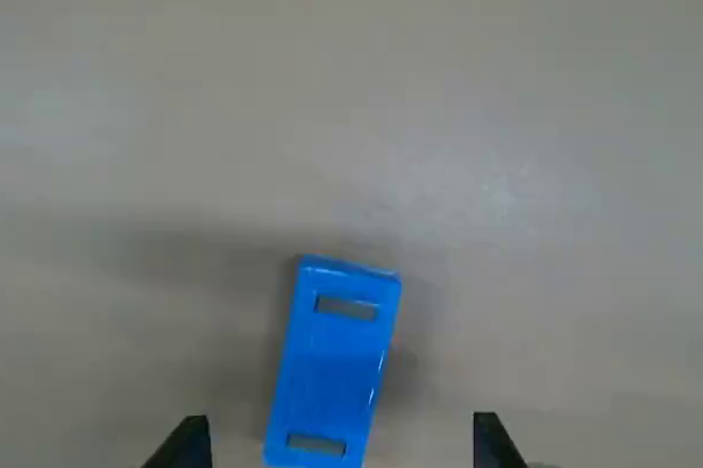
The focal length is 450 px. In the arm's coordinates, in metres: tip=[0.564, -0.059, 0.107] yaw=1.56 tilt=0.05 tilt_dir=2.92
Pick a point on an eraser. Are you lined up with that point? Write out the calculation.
Eraser: pixel (333, 368)
Where the gripper would land: (352, 360)
Offset right in the picture ≈ -0.010 m
Offset up in the picture ≈ -0.004 m
Picture right, in the arm's axes = (cos(yaw), sin(yaw)) = (cos(1.56), sin(1.56)) = (0.011, 1.000)
Picture up, in the arm's axes = (-sin(yaw), cos(yaw)) = (-1.000, 0.011)
Move = offset right × picture right + offset up × picture up = -0.010 × (0.011, 1.000) + (-0.004) × (-1.000, 0.011) = (0.004, -0.010) m
New position = tip + move = (0.564, -0.059) + (0.004, -0.010) = (0.568, -0.069) m
Distance to move = √(0.004² + (-0.010)²) = 0.011 m
Lined up (within 0.02 m)? 0.011 < 0.02, so yes
